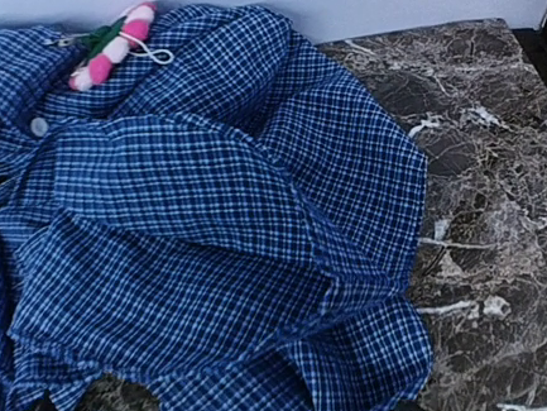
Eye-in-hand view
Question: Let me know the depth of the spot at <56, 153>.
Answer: 0.241 meters

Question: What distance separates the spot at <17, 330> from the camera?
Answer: 0.189 meters

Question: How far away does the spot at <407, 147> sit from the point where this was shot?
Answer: 0.238 meters

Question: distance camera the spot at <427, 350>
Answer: 0.183 meters

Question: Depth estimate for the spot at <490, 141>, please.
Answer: 0.265 meters

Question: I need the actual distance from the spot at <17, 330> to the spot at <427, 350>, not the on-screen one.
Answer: 0.203 meters

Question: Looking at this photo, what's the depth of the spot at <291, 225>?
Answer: 0.214 meters

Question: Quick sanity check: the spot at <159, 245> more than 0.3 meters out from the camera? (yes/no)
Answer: No

